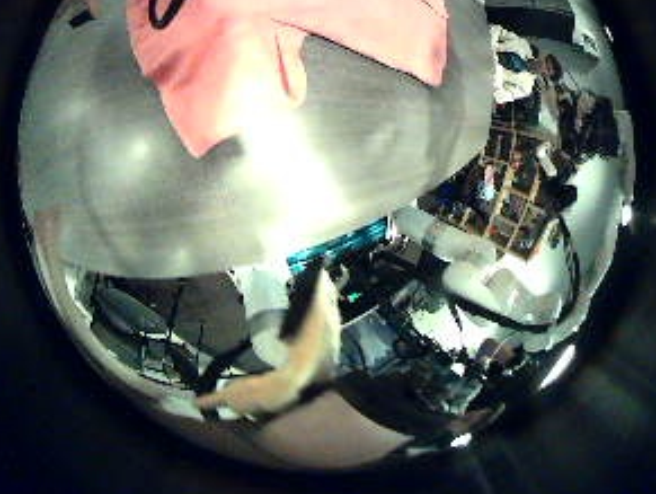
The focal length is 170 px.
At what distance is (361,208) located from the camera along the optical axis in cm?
31.3

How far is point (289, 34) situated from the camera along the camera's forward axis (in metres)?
0.078

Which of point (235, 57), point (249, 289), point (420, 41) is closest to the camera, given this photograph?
point (235, 57)

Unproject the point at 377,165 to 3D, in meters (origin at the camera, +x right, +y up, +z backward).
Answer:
(0.088, 0.133, -0.266)

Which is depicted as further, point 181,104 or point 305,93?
point 305,93

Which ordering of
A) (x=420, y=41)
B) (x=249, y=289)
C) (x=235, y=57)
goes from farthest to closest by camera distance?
(x=249, y=289) > (x=420, y=41) > (x=235, y=57)

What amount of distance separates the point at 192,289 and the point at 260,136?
1.622 m

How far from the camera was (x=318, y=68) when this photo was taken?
12.5 centimetres

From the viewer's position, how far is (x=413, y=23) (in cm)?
9.3

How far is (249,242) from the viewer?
0.253m

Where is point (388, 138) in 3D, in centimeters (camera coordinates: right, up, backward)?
(10.8, 17.4, -23.9)

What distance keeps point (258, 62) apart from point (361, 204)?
10.75 inches

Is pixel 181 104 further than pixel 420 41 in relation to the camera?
No

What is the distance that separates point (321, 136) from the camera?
19.0cm

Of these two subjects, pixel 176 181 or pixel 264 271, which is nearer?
pixel 176 181

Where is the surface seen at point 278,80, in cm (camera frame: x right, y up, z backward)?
(-5.6, 16.7, -11.5)

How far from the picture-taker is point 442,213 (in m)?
2.304

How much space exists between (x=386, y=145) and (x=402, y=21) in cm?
23.3

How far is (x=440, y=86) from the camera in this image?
0.694 ft

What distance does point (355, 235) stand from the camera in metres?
0.506

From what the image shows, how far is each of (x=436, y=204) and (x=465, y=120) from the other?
82.78 inches

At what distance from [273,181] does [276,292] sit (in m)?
0.243

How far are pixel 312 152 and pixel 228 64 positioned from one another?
0.149 m
